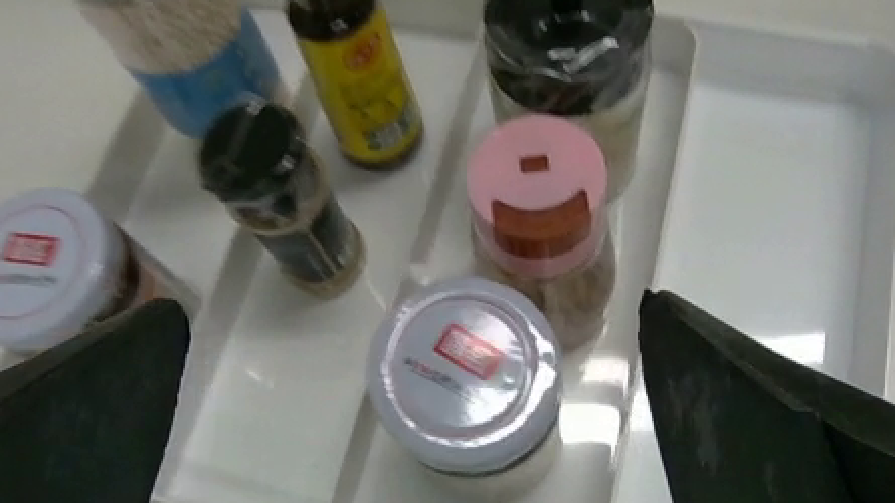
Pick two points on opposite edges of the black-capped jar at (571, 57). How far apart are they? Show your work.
True span ≈ 5.7 cm
Opposite edges: (484, 52), (649, 63)
Apparent span = √((649 − 484)² + (63 − 52)²) = 165 px
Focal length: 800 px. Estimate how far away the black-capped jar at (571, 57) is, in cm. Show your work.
Distance from the camera = focal length × true span / apparent span = 800 × 5.7 / 165 = 27.6 cm
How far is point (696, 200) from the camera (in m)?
0.359
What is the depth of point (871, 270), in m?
0.328
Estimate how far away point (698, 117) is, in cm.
37.7
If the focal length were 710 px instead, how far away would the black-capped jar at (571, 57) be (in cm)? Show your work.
Distance from the camera = focal length × true span / apparent span = 710 × 5.7 / 165 = 24.5 cm
